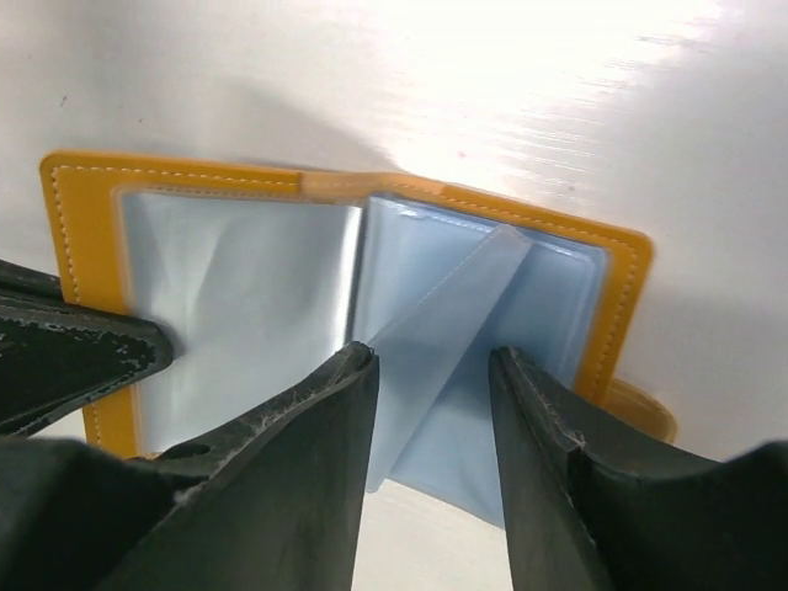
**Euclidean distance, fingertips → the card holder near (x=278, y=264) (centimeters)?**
My estimate: 5.2 cm.

